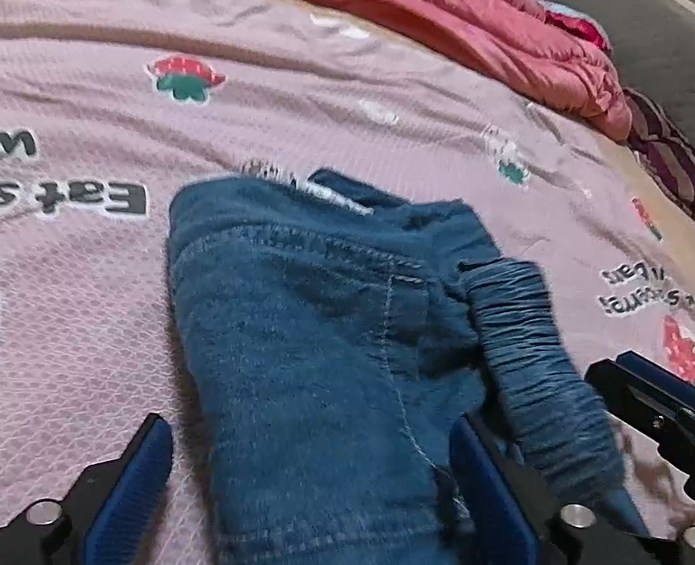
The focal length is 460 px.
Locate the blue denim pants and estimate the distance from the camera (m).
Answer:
[331,399], 0.119 m

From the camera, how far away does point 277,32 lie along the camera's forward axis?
40.3 cm

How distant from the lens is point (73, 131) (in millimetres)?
199

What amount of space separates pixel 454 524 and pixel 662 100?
173.0cm

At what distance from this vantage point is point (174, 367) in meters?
0.151

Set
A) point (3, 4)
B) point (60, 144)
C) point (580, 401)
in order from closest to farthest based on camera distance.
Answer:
point (580, 401), point (60, 144), point (3, 4)

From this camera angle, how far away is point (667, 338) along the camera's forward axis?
13.57 inches

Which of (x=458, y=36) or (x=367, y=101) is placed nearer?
(x=367, y=101)

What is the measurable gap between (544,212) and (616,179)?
0.977 ft

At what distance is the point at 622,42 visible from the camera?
53.88 inches

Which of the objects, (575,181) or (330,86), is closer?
(330,86)

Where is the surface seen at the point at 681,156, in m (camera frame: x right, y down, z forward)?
(0.960, -0.371, 1.029)

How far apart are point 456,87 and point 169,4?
1.055ft

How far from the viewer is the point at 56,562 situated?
55 millimetres

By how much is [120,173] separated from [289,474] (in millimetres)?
171

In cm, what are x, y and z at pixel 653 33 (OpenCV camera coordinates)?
(119.6, -96.5, 129.0)

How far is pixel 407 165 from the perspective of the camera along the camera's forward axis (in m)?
0.325

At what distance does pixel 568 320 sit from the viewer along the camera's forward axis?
0.969ft
